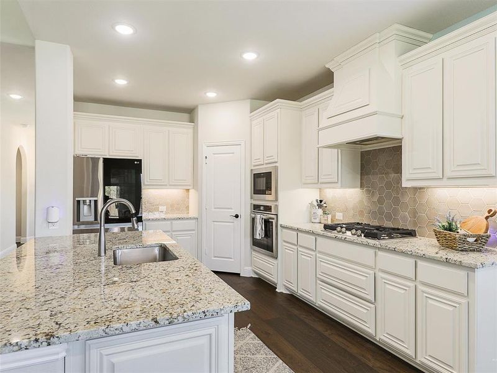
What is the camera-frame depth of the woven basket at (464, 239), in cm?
208.8
